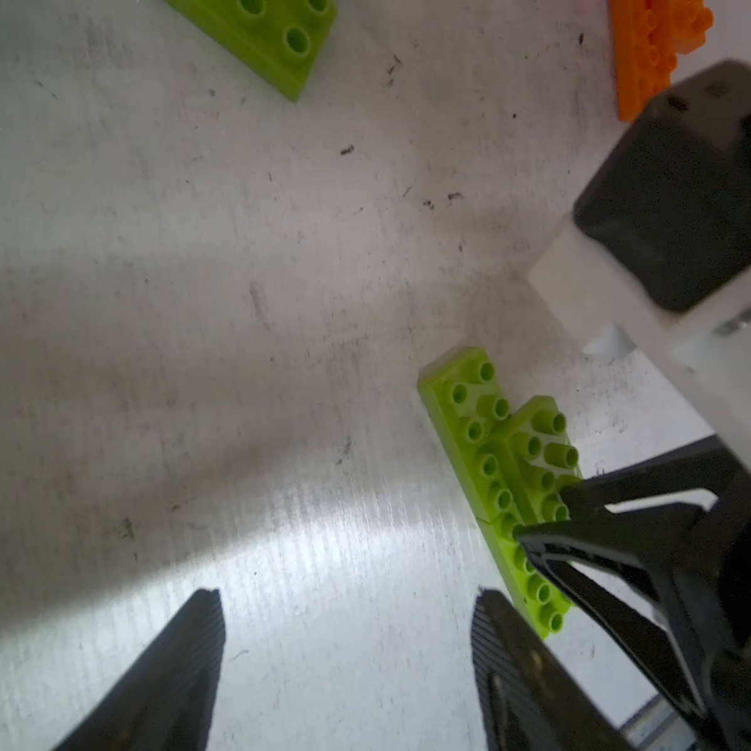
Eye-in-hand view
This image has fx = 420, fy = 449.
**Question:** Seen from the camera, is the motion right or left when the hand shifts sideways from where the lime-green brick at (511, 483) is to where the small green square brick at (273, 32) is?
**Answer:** left

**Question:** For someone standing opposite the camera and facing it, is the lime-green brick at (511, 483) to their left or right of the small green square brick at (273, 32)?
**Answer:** left

